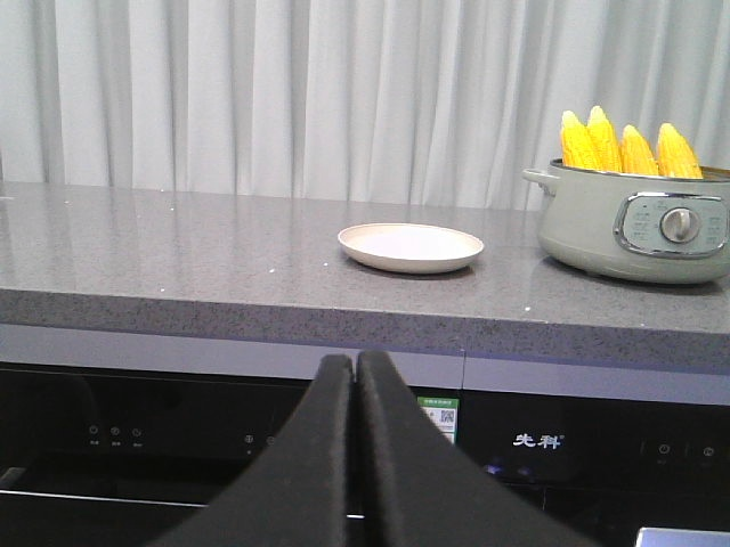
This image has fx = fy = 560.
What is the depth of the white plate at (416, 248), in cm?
75.2
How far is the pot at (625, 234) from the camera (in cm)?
68.0
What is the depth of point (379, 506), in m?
0.076
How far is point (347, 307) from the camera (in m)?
0.589
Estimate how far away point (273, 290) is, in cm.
63.0
